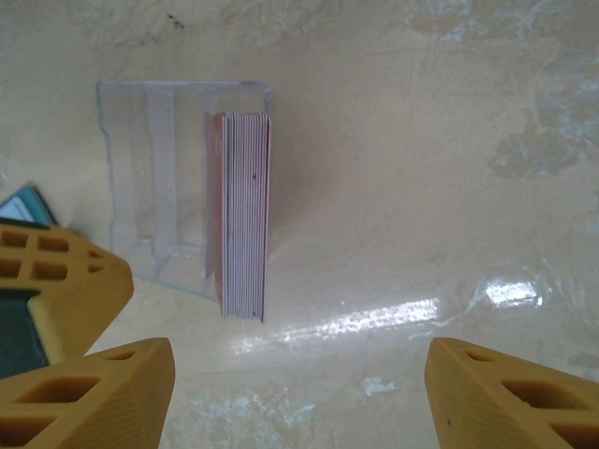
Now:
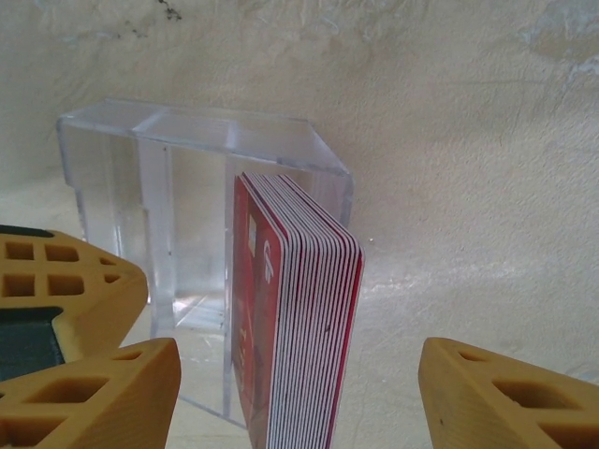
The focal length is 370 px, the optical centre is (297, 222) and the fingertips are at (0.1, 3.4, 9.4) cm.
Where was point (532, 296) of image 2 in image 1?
[444, 214]
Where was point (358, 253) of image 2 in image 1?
[267, 121]
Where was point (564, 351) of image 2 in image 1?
[477, 259]
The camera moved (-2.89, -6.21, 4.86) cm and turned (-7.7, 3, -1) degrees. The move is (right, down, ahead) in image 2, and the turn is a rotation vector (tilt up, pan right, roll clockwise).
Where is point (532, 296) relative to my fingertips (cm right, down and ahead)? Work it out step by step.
Match in image 1: (444, 214)
Lens distortion: small
With the camera's turn undone = (444, 214) rotated by (7.7, -3, 1) degrees = (424, 167)
Parallax in y = 167 - 296 = -129 px
Pixels from centre = 167 - 222 = -55 px
Depth = (focal length * move down - pixels from centre * move ahead) / parallax = (370 * (-6.21) - (-55) * 4.86) / (-129) = (-2297.7 - (-267.3)) / (-129) = -2030.4 / (-129) = 15.7 cm
Right of the camera = (x - centre x) * depth / focal length = (532 - 297) * 15.7 / 370 = 10.0 cm
Down from the camera = (y - centre y) * depth / focal length = (296 - 222) * 15.7 / 370 = 3.1 cm
Offset = (right, down, depth) - fingertips = (10.0, 3.1, 15.7) - (0.1, 3.4, 9.4) = (9.9, -0.3, 6.3) cm
Would the fingertips close on that exact spot? no
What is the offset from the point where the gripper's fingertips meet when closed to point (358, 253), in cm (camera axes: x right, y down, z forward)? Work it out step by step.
Match in image 1: (267, 121)
Lens distortion: small
With the camera's turn undone = (267, 121) rotated by (7.7, -3, 1) degrees = (248, 64)
Parallax in y = 64 - 253 = -189 px
Pixels from centre = 64 - 222 = -158 px
Depth = (focal length * move down - pixels from centre * move ahead) / parallax = (370 * (-6.21) - (-158) * 4.86) / (-189) = (-2297.7 - (-767.88)) / (-189) = -1529.82 / (-189) = 8.1 cm
Right of the camera = (x - centre x) * depth / focal length = (358 - 297) * 8.1 / 370 = 1.3 cm
Down from the camera = (y - centre y) * depth / focal length = (253 - 222) * 8.1 / 370 = 0.7 cm
Offset = (right, down, depth) - fingertips = (1.3, 0.7, 8.1) - (0.1, 3.4, 9.4) = (1.2, -2.7, -1.3) cm
Would the fingertips close on that exact spot? no
